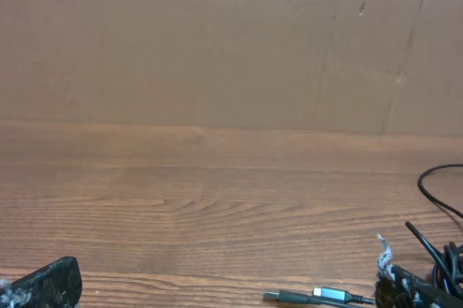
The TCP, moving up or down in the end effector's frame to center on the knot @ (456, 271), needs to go 12.3 centimeters down.
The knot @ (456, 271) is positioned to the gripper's right.
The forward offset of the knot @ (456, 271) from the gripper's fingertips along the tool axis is 12.5 centimeters.
